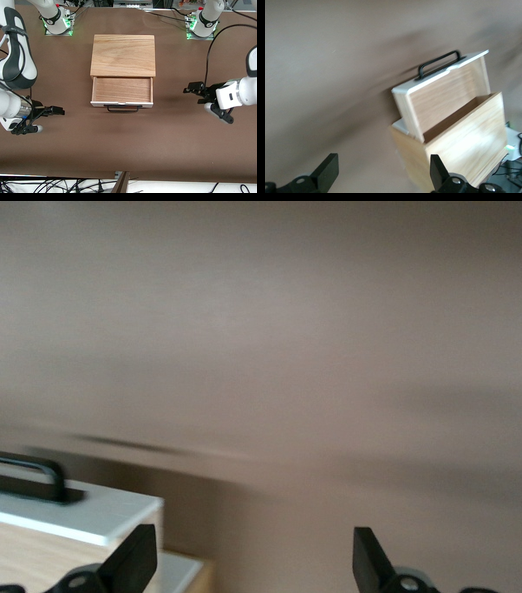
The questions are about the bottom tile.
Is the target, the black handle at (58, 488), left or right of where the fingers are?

left

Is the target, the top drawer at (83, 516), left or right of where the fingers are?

left

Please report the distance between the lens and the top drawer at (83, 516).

296 millimeters

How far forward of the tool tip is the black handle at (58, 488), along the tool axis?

152 millimeters

